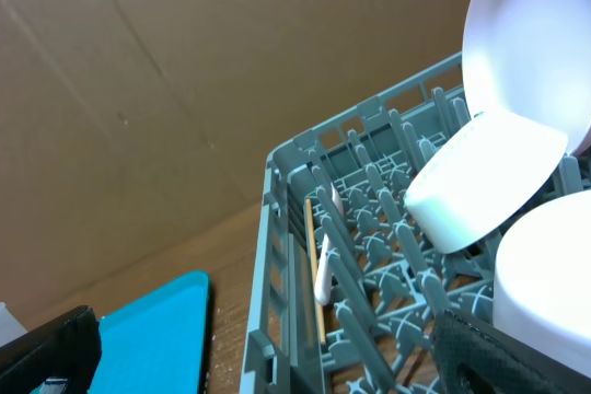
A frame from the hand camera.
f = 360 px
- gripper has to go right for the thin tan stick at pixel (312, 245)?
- yes
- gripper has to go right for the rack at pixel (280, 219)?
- yes
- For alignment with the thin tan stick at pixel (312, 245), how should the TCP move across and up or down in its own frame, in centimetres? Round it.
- right: 5 centimetres; down: 15 centimetres
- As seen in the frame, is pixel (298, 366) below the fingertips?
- yes
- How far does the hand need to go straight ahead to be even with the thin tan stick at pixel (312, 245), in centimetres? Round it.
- 27 centimetres
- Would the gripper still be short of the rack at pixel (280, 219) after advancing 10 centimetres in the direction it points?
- yes
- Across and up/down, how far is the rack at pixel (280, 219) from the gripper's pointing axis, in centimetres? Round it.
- right: 1 centimetre; down: 11 centimetres
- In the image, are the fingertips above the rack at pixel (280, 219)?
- no
